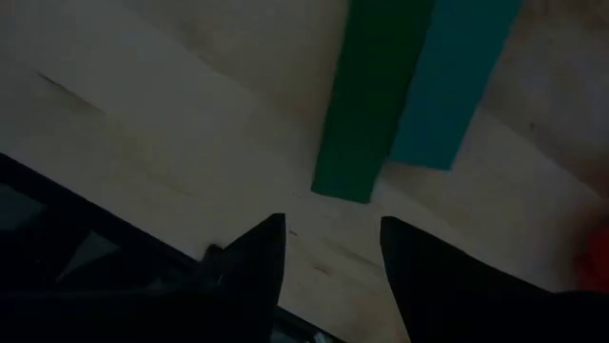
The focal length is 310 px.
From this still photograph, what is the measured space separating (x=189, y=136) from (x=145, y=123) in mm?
21

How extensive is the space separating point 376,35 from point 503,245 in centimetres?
10.9

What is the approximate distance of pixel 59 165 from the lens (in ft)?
0.507

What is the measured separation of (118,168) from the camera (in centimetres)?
15.0

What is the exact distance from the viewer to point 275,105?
12.4 centimetres

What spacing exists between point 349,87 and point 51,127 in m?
0.142

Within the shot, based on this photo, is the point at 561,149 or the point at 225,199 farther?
the point at 225,199

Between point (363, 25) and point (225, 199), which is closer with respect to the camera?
point (363, 25)

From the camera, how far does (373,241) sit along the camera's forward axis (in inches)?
5.80

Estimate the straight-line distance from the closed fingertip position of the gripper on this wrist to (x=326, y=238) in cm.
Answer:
4.3

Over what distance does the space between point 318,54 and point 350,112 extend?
25 mm

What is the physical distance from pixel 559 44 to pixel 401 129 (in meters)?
0.058

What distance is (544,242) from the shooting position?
0.134 meters

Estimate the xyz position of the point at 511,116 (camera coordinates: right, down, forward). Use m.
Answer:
(0.075, -0.021, 0.112)

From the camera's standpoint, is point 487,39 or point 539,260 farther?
point 539,260

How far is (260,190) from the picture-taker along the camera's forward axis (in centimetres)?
14.3

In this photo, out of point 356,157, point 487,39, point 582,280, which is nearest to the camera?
point 487,39

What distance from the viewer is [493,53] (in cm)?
9.0

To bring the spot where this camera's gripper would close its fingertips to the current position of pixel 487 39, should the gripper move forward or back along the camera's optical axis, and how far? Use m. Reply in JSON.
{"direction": "back", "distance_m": 0.021}

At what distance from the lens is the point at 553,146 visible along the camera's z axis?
0.115 meters

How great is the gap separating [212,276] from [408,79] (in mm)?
80

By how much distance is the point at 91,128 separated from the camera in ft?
0.464

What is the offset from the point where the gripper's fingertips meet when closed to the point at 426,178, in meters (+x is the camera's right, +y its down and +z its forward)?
(0.039, -0.016, 0.019)

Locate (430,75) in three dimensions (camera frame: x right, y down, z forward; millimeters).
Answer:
(38, -30, 95)

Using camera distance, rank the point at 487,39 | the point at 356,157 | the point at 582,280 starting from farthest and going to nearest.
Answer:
1. the point at 582,280
2. the point at 356,157
3. the point at 487,39

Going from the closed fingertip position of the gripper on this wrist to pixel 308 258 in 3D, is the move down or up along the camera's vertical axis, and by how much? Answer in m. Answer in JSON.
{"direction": "down", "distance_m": 0.025}

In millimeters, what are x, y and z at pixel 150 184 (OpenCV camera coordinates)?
(-77, 6, 151)
